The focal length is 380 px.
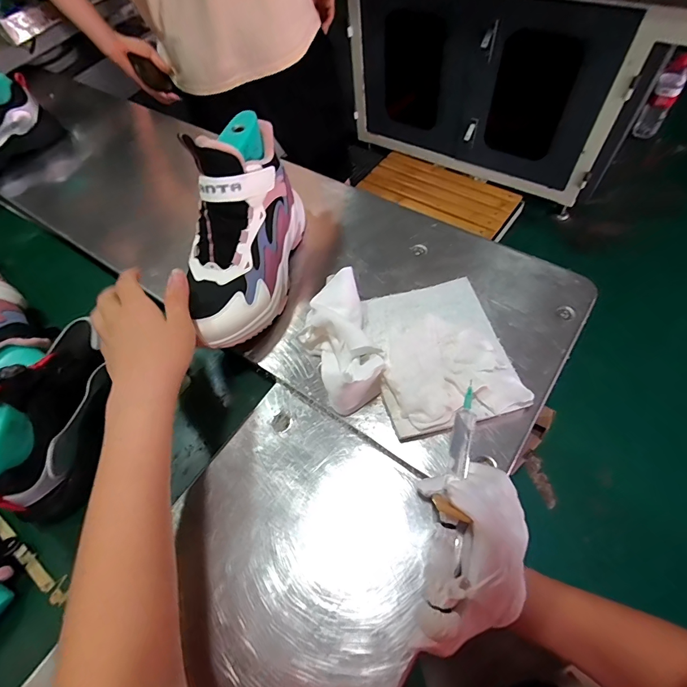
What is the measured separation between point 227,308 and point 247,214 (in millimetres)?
102

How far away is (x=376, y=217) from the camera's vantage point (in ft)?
1.700

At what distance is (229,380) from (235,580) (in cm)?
21.8

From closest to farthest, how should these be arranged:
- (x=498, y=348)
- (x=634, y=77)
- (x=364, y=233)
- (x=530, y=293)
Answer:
(x=498, y=348) < (x=530, y=293) < (x=364, y=233) < (x=634, y=77)

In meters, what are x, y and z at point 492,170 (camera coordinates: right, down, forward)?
(0.583, -0.675, 1.497)

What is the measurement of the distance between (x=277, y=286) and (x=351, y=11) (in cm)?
142.3

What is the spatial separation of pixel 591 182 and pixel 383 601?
1.597 m

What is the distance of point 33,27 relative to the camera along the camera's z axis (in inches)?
28.88

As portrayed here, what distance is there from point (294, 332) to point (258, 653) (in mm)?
292

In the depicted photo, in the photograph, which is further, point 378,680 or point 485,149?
point 485,149

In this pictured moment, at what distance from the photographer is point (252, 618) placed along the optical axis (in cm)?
30.6

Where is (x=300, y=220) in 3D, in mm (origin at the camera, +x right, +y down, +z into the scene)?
(-56, -162, 505)

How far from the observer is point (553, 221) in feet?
5.165

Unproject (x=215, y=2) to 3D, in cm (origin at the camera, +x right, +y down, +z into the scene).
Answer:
(-22.2, -59.2, 66.7)

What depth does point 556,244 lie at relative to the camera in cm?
166.8

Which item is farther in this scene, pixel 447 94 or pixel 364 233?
pixel 447 94

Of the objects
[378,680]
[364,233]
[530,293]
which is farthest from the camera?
[364,233]

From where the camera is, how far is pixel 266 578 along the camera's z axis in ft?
1.045

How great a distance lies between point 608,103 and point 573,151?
0.167 m

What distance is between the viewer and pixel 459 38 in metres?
1.240

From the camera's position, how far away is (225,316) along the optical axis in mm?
397

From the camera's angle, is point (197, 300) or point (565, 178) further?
point (565, 178)

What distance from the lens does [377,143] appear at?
5.713ft
